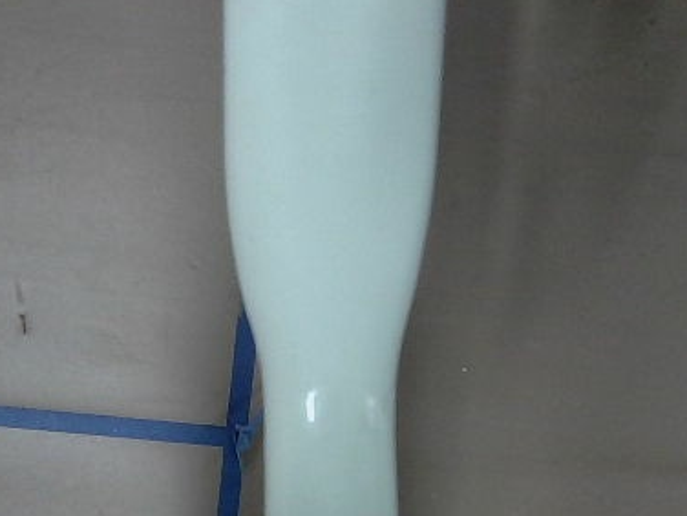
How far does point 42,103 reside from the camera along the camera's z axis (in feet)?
1.21

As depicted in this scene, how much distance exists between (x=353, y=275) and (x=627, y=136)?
27.9cm

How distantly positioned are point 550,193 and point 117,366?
0.696ft

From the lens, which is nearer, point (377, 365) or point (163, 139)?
point (377, 365)

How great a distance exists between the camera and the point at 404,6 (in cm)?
15.1

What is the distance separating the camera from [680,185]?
1.310 feet

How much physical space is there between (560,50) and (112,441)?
268 millimetres

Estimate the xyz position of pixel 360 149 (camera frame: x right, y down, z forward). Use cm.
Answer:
(0.3, -1.9, 15.0)

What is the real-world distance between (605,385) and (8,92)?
11.88 inches

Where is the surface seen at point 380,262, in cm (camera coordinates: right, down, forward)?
(0.7, 0.1, 15.3)

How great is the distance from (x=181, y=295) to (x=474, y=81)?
0.16 metres

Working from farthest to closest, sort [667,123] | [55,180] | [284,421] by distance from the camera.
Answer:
[667,123]
[55,180]
[284,421]

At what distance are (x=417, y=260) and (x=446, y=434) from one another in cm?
25.7

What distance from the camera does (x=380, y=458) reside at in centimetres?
14.9

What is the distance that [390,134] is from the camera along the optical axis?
15.2cm

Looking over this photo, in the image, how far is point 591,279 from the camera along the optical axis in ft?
1.31

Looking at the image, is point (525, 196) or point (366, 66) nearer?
point (366, 66)

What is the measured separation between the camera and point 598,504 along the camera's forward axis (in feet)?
1.35

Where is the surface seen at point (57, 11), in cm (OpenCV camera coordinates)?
(-12.3, -10.5, 36.6)

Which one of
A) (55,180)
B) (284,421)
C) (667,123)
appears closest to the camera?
(284,421)

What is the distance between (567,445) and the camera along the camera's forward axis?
406mm

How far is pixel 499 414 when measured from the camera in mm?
402
